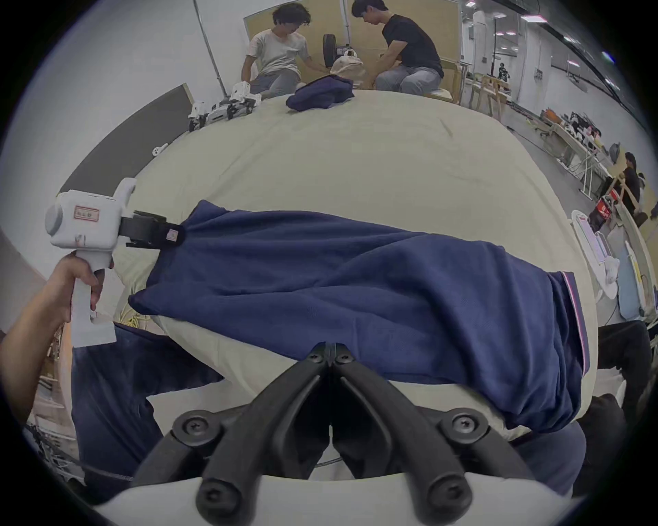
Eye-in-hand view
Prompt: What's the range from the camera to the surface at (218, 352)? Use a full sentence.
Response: The camera is separated from the surface at (218, 352) by 19.3 centimetres.

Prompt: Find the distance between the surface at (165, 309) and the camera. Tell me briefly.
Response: The surface at (165, 309) sits 22.1 centimetres from the camera.

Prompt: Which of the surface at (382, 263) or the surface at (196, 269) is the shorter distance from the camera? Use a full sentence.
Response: Between the surface at (382, 263) and the surface at (196, 269), the lens is nearest to the surface at (382, 263).

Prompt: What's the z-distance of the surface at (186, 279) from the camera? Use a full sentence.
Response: The distance between the lens and the surface at (186, 279) is 24.2 centimetres.

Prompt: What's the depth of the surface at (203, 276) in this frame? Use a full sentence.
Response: The distance from the camera to the surface at (203, 276) is 24.0 centimetres.

